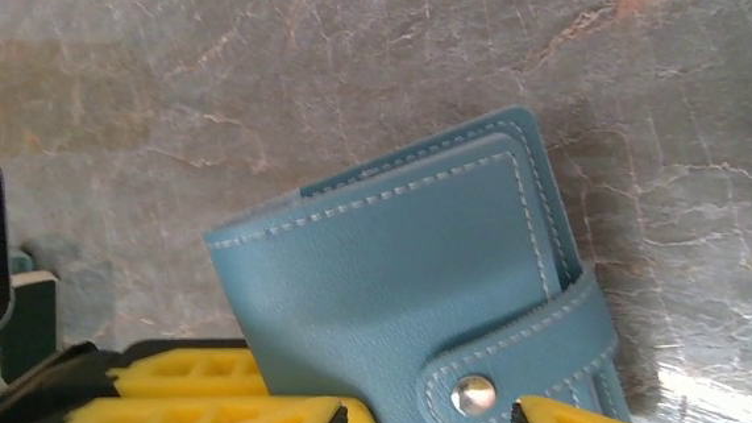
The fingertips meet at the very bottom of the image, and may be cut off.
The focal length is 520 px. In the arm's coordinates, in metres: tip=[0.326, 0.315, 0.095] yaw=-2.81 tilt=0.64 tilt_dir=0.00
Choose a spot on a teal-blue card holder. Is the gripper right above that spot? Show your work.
Teal-blue card holder: at (397, 270)
Going straight down, the gripper lands at: (482, 371)
Error right in the image: about -0.017 m
Error up in the image: about 0.021 m
Image right, in the arm's axes = (cos(yaw), sin(yaw)) = (cos(-2.81), sin(-2.81)) = (-0.946, -0.326)
Image up, in the arm's axes = (-sin(yaw), cos(yaw)) = (0.326, -0.946)
Move = error right * image right + error up * image up = -0.017 * (-0.946, -0.326) + 0.021 * (0.326, -0.946) = (0.023, -0.014) m
Target = tip + move = (0.326, 0.315) + (0.023, -0.014) = (0.349, 0.301) m
Distance to move = sqrt(0.023^2 + (-0.014)^2) = 0.027 m
Lined up (within 0.02 m)? 0.027 >= 0.02, so no
